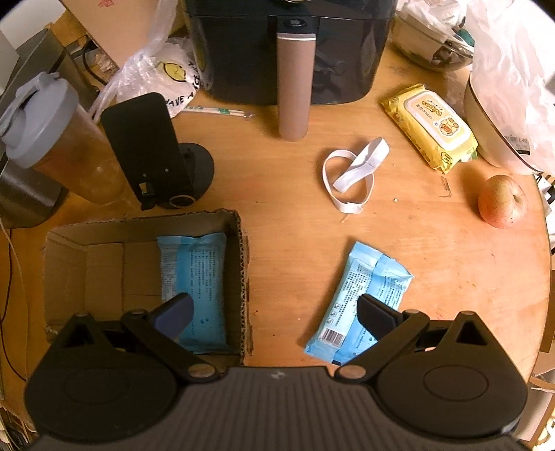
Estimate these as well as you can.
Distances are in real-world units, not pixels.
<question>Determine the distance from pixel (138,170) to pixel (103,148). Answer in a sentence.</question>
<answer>The segment joining pixel (138,170) and pixel (103,148) has a length of 5.9 centimetres.</answer>
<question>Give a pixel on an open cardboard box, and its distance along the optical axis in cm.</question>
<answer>(245,264), 20.7 centimetres</answer>
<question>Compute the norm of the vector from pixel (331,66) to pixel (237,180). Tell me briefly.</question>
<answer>Straight-line distance, pixel (331,66) to pixel (237,180): 17.5 centimetres.</answer>
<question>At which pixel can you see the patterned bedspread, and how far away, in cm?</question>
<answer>I don't see a patterned bedspread.</answer>
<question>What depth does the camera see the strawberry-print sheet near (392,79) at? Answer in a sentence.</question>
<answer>I'd need a view that shows the strawberry-print sheet, and this one doesn't.</answer>
